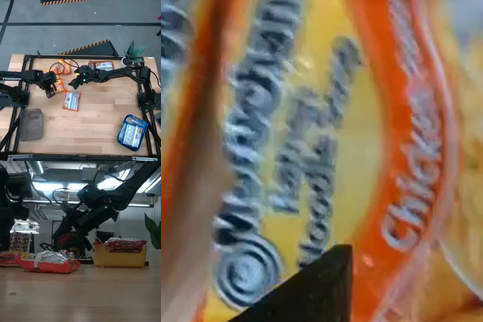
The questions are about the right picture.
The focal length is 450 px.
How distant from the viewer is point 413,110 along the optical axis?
0.12 meters

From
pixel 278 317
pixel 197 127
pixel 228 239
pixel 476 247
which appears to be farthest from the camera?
pixel 197 127

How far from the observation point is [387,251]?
124 millimetres

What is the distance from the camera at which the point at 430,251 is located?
121 millimetres

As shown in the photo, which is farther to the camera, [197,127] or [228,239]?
[197,127]

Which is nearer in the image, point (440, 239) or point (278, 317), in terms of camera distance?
point (278, 317)

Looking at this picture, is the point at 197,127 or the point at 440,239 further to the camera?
the point at 197,127

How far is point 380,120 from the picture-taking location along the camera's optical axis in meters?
0.13

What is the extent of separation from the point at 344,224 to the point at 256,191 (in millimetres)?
28

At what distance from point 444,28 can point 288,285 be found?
3.31 inches

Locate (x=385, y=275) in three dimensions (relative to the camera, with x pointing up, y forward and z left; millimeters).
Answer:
(-32, 125, -18)

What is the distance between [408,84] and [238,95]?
0.168ft

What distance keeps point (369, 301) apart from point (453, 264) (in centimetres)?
2.7

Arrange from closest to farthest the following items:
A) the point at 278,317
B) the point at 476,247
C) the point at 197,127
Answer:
1. the point at 278,317
2. the point at 476,247
3. the point at 197,127

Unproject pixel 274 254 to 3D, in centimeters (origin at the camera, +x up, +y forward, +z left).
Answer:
(-2.7, 13.3, 1.3)

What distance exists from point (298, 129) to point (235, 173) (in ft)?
0.08

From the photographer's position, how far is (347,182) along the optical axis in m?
0.13

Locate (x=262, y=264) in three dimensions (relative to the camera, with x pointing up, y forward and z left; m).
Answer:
(-0.030, 0.135, 0.017)

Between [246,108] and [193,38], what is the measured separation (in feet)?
0.09

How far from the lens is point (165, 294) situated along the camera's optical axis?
6.59 inches

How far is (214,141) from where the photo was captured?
16.6cm

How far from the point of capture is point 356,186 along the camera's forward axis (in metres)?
0.13

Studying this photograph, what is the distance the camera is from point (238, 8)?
0.14 meters
